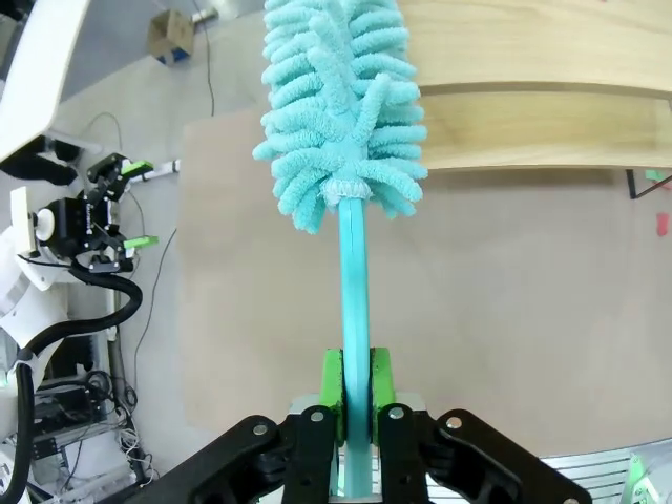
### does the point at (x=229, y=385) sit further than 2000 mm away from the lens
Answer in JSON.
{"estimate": false}

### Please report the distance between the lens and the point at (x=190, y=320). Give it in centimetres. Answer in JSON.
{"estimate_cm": 66.6}

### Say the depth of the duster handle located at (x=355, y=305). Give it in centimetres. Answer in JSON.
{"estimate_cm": 12.6}

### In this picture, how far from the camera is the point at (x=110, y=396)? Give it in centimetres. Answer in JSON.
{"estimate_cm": 171.5}

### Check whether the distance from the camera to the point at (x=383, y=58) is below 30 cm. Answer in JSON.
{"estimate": true}

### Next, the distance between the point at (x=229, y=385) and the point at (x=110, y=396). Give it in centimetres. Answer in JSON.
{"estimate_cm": 157.3}

